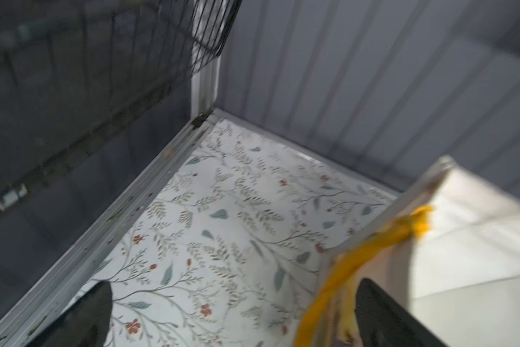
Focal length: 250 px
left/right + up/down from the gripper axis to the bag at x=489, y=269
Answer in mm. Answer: right 255 millimeters; down 117 millimeters
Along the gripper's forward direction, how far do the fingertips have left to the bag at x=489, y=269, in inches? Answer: roughly 4.2 inches
